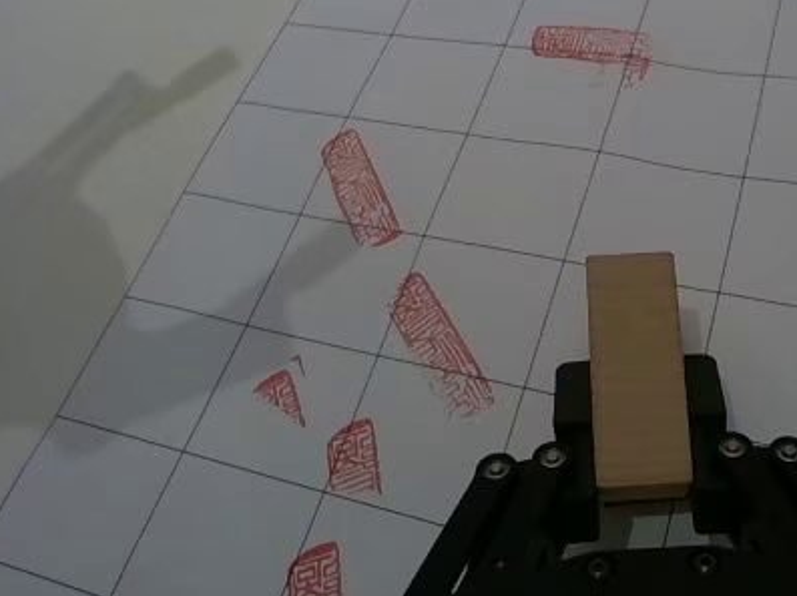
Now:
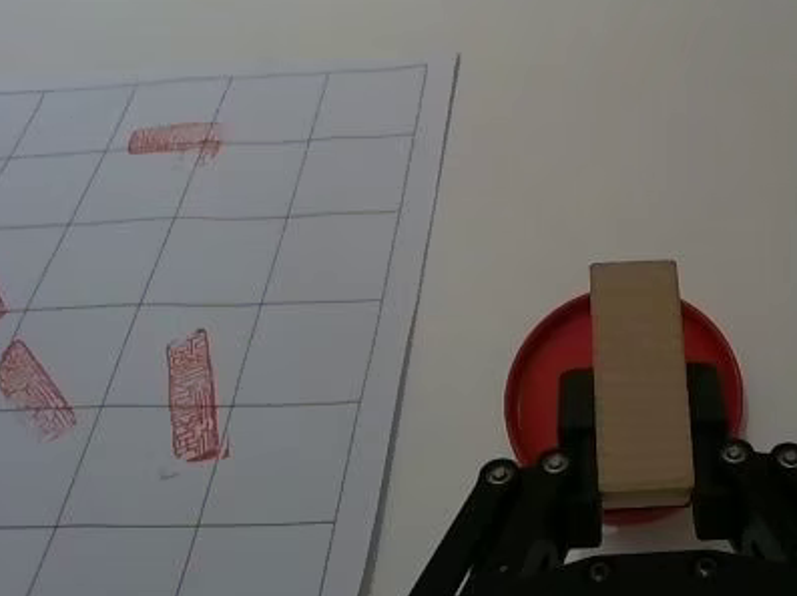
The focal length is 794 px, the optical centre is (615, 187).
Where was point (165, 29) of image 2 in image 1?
out of view
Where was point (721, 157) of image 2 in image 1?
out of view
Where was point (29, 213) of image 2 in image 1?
[419, 110]
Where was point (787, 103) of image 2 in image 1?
out of view
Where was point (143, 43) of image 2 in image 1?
out of view
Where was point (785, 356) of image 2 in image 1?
out of view
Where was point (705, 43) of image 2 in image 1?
out of view
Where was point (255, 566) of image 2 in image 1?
out of view
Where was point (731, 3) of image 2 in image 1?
out of view
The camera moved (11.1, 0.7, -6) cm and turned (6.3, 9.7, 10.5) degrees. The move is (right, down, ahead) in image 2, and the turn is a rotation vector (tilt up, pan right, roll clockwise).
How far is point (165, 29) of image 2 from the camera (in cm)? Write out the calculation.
Same point in image 1: out of view, so can't triangulate
Depth ≈ 32.6 cm
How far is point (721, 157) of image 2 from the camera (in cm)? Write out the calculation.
Same point in image 1: out of view, so can't triangulate
Depth ≈ 26.9 cm
